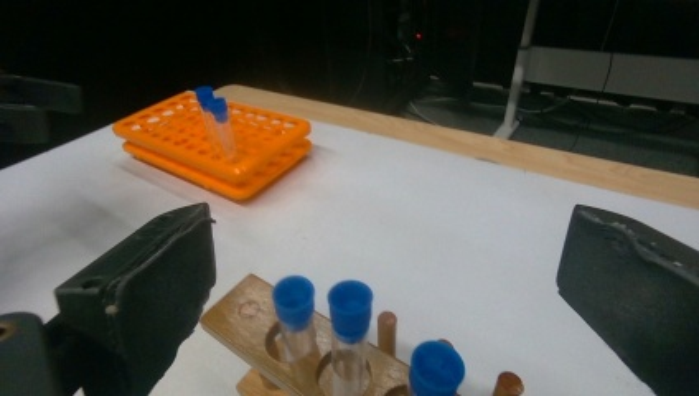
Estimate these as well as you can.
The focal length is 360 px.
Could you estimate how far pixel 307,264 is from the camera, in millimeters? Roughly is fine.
Maybe 310 mm.

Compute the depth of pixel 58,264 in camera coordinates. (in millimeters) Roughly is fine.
I'd estimate 330 mm.

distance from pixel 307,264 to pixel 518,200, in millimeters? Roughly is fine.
Looks like 217 mm.

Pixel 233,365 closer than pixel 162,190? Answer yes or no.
yes

